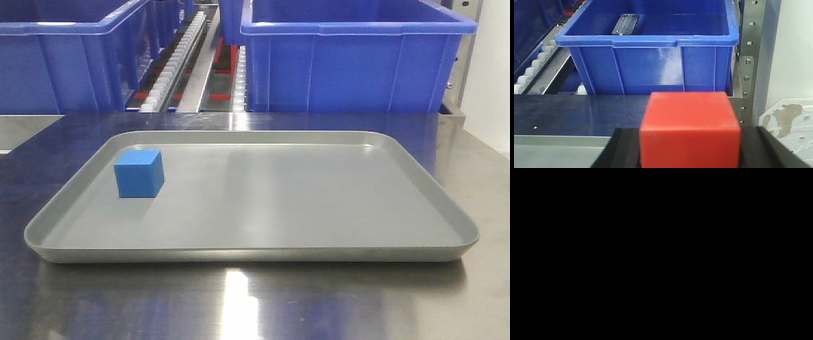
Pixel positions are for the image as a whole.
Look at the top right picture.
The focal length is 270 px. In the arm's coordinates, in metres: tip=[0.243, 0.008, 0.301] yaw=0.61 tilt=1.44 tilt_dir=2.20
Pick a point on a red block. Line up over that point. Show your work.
Red block: at (689, 150)
Going straight down, the gripper lands at: (688, 140)
Error right in the picture ≈ 0.002 m
Error up in the picture ≈ -0.026 m
Picture right, in the arm's axes = (cos(yaw), sin(yaw)) = (cos(0.61), sin(0.61)) = (0.820, 0.573)
Picture up, in the arm's axes = (-sin(yaw), cos(yaw)) = (-0.573, 0.820)
Move = error right × picture right + error up × picture up = 0.002 × (0.820, 0.573) + (-0.026) × (-0.573, 0.820) = (0.017, -0.020) m
Target = tip + move = (0.243, 0.008) + (0.017, -0.020) = (0.260, -0.012) m
Distance to move = √(0.017² + (-0.020)²) = 0.026 m
Lined up already (within 0.02 m)? 0.026 ≥ 0.02, so no
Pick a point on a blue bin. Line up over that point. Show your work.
Blue bin: at (656, 54)
Going straight down, the gripper lands at: (688, 140)
Error right in the picture ≈ -0.067 m
Error up in the picture ≈ 0.376 m
Picture right, in the arm's axes = (cos(yaw), sin(yaw)) = (cos(0.61), sin(0.61)) = (0.820, 0.573)
Picture up, in the arm's axes = (-sin(yaw), cos(yaw)) = (-0.573, 0.820)
Move = error right × picture right + error up × picture up = -0.067 × (0.820, 0.573) + 0.376 × (-0.573, 0.820) = (-0.270, 0.270) m
Target = tip + move = (0.243, 0.008) + (-0.270, 0.270) = (-0.027, 0.278) m
Distance to move = √((-0.270)² + 0.270²) = 0.382 m
Lined up already (within 0.02 m)? 0.382 ≥ 0.02, so no
